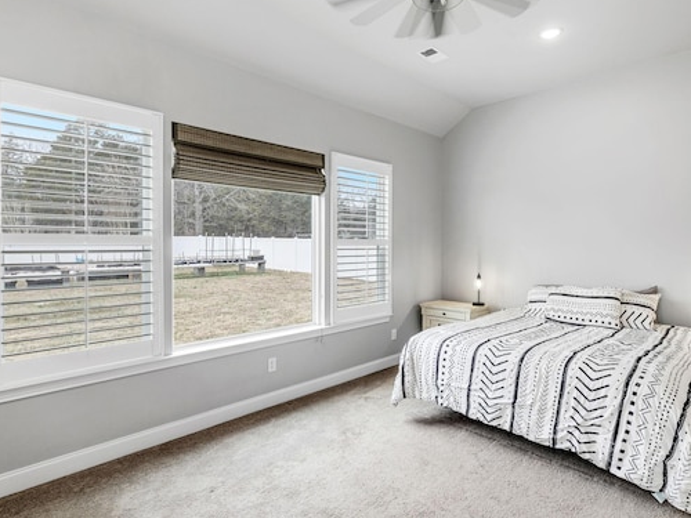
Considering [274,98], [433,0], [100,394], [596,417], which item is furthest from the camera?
[274,98]

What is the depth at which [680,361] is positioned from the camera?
2381 mm

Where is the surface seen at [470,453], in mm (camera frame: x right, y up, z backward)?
(807, -1242, -2636)

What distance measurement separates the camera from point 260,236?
361cm

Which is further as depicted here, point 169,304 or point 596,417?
point 169,304

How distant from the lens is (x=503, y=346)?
2.77m

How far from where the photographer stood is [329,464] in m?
2.57

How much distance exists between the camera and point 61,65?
2.53m

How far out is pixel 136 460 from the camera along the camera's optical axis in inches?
107

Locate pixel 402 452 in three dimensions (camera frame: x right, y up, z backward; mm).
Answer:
(379, -1240, -2692)

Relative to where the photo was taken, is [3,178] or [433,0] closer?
[433,0]

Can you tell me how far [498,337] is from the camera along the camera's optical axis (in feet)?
9.67

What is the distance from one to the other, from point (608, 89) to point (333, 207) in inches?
110

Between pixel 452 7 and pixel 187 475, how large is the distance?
112 inches

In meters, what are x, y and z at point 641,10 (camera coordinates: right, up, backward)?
(2.02, 1.70, -2.65)

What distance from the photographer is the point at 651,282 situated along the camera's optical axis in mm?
3473

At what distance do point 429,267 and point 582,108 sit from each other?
2.29 m

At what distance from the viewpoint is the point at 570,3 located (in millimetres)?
2623

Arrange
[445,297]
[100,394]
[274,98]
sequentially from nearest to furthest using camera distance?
[100,394] < [274,98] < [445,297]

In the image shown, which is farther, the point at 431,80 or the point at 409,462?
the point at 431,80

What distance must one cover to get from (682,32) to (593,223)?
1.65m

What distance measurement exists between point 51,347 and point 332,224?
2203 mm

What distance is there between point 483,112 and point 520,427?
3.46 metres
